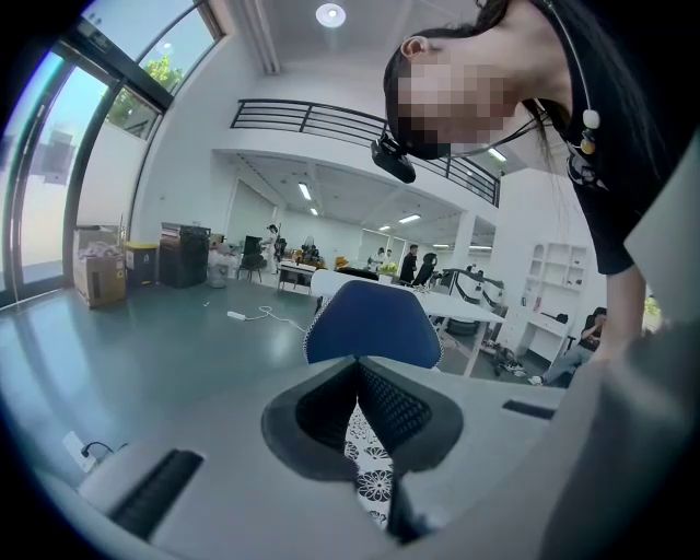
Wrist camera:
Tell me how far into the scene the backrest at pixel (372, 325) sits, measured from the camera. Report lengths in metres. 0.469 m.
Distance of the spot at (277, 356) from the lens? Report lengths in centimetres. 113.4 cm.
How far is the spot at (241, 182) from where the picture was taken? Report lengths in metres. 3.487 m.
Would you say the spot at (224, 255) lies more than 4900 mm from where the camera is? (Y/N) N.
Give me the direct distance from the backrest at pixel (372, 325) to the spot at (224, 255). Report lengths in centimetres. 331.3 cm.
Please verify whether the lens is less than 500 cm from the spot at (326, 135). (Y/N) Y.
